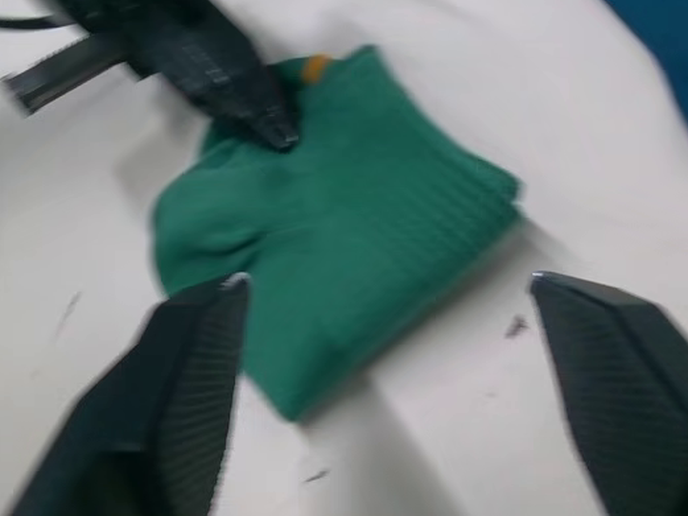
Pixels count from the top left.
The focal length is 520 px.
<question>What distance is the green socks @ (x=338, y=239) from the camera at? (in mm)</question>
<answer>158</answer>
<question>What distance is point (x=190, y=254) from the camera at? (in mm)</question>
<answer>171</answer>
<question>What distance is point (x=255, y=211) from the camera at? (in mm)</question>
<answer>170</answer>
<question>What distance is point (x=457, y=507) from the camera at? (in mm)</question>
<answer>134</answer>
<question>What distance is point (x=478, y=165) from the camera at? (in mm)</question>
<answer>150</answer>
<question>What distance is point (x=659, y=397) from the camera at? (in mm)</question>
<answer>64</answer>
